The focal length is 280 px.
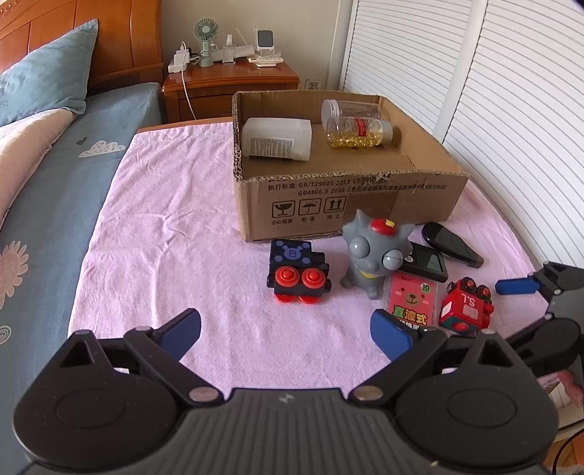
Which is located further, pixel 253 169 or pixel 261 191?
pixel 253 169

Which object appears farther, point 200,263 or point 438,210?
point 438,210

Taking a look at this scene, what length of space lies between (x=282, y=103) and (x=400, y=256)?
31.6cm

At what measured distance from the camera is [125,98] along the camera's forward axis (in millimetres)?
730

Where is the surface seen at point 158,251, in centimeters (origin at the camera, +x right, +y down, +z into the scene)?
(-13.2, 1.3, 25.6)

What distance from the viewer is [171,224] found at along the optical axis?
280mm

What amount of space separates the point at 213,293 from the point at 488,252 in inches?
12.88

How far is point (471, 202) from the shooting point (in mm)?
358

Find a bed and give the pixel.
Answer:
[38,203]

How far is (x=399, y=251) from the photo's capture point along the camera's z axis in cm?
20.6

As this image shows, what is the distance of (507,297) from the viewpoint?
248 mm

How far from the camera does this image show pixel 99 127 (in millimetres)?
604

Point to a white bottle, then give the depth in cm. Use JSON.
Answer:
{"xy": [277, 137], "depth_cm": 31.3}

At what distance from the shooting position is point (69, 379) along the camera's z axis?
1.94 inches

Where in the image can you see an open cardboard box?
(364,203)

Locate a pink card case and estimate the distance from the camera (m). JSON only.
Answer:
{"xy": [411, 297], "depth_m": 0.234}

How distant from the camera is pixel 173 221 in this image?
28.3 centimetres

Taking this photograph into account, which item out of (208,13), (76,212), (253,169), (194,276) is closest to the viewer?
(194,276)

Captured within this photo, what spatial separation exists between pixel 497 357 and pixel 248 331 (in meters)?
0.183

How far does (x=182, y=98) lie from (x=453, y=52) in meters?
0.848

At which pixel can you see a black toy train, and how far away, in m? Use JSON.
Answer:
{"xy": [296, 271], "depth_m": 0.222}

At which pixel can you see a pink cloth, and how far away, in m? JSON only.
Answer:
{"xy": [170, 219], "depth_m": 0.285}

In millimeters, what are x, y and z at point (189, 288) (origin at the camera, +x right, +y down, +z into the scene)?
(-91, 45, 235)
